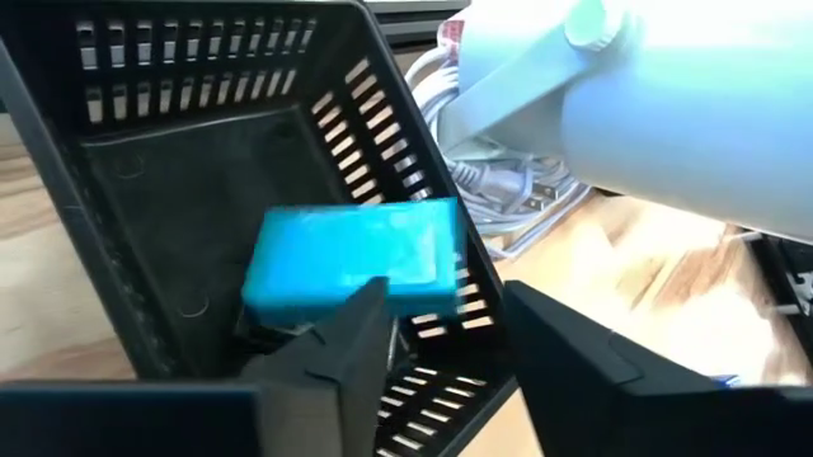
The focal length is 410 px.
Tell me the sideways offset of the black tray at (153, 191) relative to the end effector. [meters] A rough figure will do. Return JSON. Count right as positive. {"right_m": -0.10}
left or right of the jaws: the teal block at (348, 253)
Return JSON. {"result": "left"}
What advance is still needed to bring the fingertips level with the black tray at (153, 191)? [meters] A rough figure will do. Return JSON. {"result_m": 0.04}
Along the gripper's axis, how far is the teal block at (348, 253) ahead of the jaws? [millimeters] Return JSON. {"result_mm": 23}
